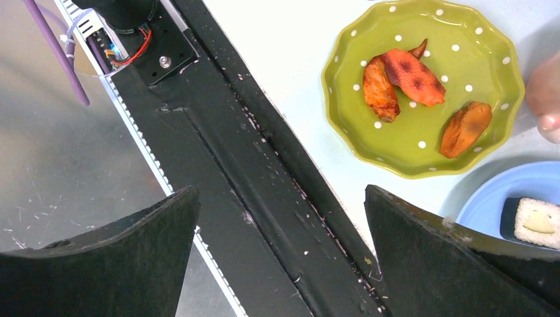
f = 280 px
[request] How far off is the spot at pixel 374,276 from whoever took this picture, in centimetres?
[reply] Approximately 29.8 cm.
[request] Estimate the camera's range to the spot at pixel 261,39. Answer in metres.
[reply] 0.342 m, roughly.
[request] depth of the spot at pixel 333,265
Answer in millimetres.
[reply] 292 mm or so.
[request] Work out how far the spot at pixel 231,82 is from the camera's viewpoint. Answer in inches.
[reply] 13.4 in, roughly.
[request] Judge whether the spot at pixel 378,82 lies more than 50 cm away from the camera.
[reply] Nope.
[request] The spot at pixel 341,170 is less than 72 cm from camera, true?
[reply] Yep.
